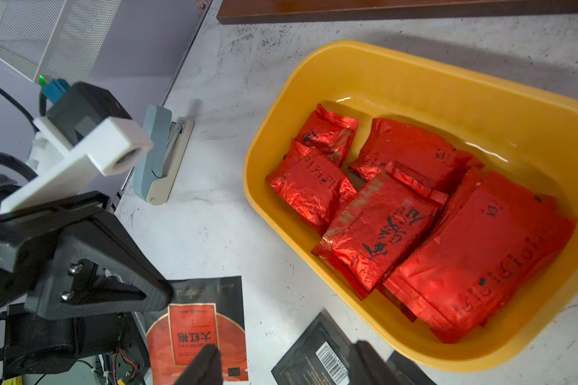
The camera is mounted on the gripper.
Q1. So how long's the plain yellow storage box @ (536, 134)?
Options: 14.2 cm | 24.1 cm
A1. 24.1 cm

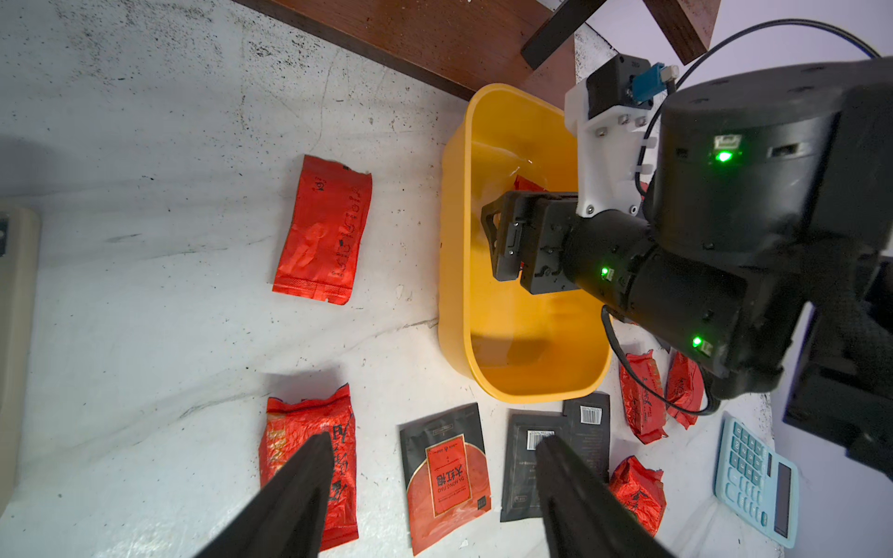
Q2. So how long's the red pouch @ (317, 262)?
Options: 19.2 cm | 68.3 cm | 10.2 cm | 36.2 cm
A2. 10.2 cm

